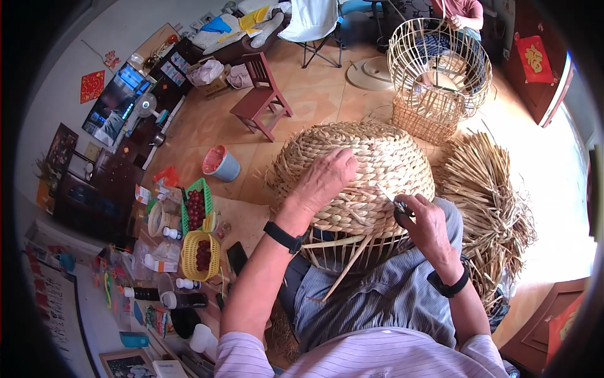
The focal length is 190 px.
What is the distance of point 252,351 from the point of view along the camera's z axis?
0.676ft

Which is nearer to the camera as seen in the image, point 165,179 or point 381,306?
point 381,306

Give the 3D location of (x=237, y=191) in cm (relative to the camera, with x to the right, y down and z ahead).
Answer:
(-48.9, -1.6, 131.2)

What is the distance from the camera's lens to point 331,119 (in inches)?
48.28

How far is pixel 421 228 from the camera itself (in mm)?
315

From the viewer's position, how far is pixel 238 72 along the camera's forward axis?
166.0 cm

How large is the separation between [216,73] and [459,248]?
2.445 metres

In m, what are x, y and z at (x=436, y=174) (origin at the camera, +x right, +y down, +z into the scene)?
(0.694, -0.104, 0.861)

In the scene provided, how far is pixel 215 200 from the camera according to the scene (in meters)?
0.783

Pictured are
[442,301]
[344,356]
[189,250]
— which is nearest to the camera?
[344,356]

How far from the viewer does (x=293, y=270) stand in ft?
1.796

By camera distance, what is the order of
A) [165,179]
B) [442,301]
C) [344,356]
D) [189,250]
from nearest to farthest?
[344,356]
[442,301]
[189,250]
[165,179]

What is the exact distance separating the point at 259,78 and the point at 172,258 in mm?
1236

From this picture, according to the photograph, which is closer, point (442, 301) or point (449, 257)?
point (449, 257)

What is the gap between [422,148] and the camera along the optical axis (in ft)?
3.119

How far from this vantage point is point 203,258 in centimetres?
68.6

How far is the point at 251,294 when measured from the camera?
0.277m

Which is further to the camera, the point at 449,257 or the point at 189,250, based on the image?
the point at 189,250

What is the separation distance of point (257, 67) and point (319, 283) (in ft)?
4.186

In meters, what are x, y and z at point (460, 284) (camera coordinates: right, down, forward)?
(0.297, 0.176, 0.253)

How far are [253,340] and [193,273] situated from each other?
1.843 ft

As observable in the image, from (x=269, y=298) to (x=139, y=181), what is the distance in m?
3.228

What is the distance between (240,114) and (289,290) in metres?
1.133
